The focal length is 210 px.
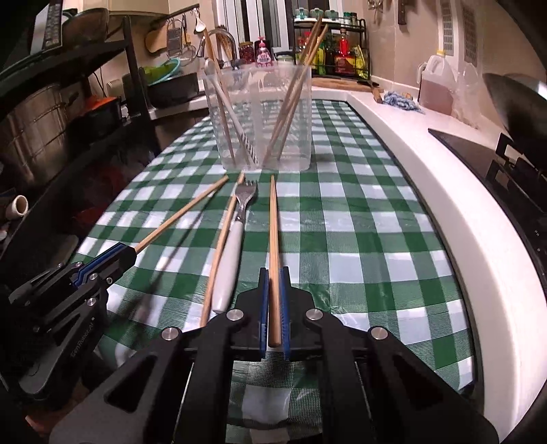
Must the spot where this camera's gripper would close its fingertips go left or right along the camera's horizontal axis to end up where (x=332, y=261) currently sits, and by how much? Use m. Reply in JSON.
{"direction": "right", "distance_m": 0.053}

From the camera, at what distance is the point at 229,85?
22.5cm

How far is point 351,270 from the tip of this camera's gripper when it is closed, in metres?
0.083

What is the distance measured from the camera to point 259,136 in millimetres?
276

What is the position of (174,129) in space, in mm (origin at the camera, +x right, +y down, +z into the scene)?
(-425, -405, 772)

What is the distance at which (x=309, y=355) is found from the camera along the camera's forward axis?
66mm

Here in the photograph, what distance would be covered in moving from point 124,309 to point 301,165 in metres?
0.292

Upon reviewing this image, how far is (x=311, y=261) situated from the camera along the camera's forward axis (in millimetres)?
186

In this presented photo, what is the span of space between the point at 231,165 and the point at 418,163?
0.897ft

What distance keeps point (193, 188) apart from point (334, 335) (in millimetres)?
280

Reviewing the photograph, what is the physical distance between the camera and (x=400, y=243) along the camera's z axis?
0.190 metres

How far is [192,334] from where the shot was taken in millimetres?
71

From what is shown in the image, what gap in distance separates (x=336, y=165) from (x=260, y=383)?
29.9 cm

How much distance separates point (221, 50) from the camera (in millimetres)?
966

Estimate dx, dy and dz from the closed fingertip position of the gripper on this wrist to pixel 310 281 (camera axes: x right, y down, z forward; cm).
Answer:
(3.1, 1.3, 4.3)

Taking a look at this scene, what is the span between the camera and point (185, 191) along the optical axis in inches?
11.33

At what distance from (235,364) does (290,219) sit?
0.156 metres

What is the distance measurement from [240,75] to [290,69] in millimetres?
62

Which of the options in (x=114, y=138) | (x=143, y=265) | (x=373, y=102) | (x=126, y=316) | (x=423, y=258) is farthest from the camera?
(x=114, y=138)

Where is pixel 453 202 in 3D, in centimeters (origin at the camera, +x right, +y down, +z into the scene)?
(17.9, -2.1, 15.1)

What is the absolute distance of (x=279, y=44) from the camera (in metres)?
0.956

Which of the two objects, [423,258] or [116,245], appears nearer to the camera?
[116,245]

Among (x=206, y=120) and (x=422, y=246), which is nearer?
(x=422, y=246)

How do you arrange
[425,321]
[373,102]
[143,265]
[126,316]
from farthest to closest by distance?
[373,102], [143,265], [126,316], [425,321]

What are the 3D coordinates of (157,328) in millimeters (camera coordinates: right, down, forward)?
(-98, 89, 143)

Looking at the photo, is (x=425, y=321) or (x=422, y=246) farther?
(x=422, y=246)

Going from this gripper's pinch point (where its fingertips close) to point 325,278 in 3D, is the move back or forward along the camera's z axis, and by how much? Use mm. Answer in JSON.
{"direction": "forward", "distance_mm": 44}
